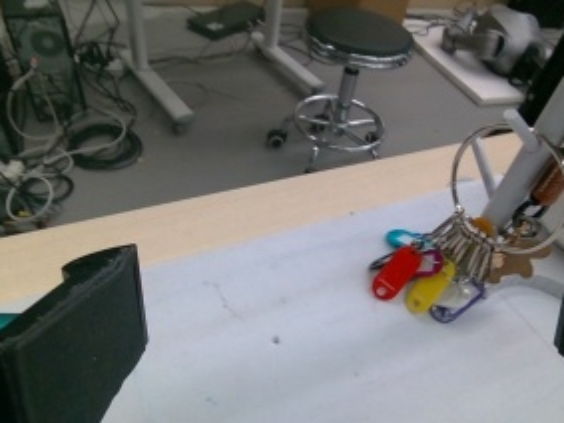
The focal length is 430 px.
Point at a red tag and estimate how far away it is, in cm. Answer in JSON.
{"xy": [399, 270], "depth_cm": 33.1}
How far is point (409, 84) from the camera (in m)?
1.981
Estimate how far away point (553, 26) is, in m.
2.723
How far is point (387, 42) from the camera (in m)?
1.152
